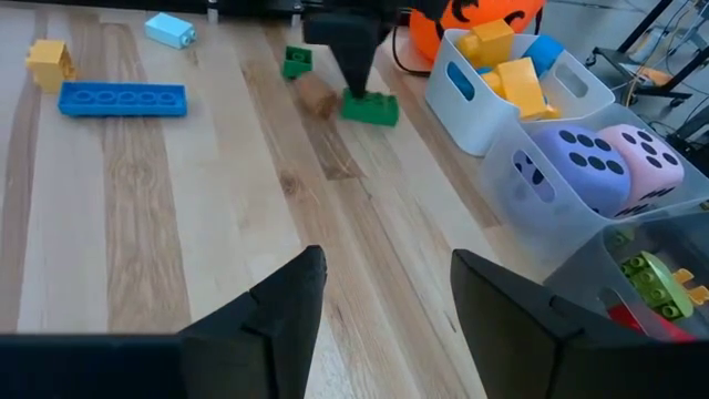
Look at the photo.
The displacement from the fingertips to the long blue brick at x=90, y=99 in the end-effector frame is 237 millimeters to the left, 30 millimeters up and 221 millimeters forward.
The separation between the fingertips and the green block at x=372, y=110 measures 311 millimeters.
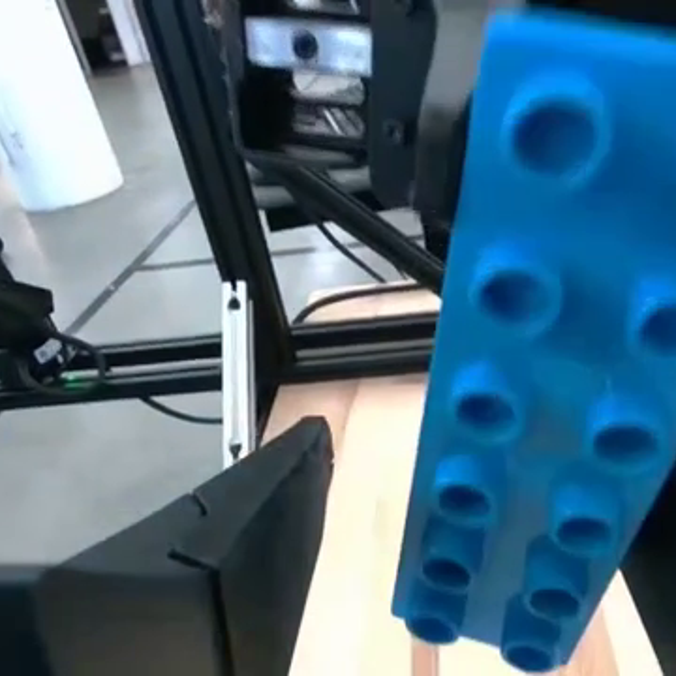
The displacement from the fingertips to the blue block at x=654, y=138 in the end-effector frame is 10 millimeters to the right, 54 millimeters up and 44 millimeters back.
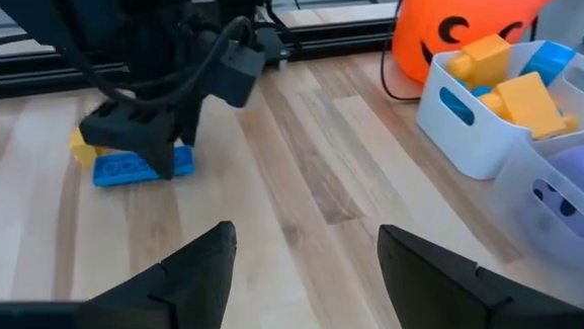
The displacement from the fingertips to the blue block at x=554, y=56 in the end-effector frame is 294 millimeters to the right, 57 millimeters up and 290 millimeters forward.
